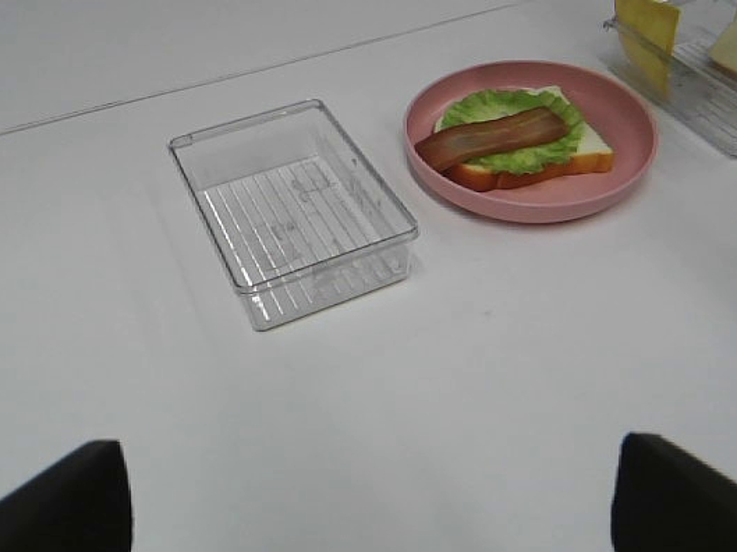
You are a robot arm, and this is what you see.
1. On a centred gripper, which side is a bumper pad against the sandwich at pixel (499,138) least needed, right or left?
Left
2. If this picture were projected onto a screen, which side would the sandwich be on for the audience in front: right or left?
Right
